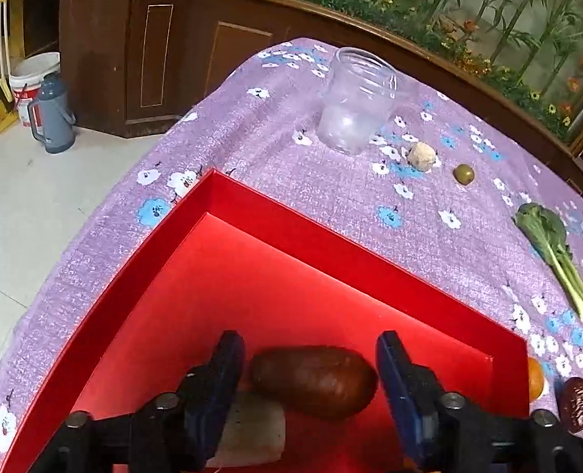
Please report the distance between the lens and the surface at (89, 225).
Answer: 173 mm
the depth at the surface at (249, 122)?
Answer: 275 mm
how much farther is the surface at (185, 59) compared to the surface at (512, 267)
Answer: 884 mm
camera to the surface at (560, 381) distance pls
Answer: 195 mm
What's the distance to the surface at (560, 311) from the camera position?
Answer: 243 mm
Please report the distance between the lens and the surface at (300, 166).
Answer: 263 mm
